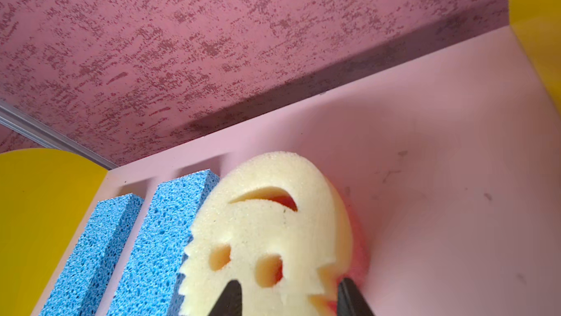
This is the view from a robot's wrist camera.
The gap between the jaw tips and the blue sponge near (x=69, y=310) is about 26.4 cm.
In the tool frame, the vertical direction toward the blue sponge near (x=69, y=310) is down.
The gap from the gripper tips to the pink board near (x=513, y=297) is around 9.1 cm.
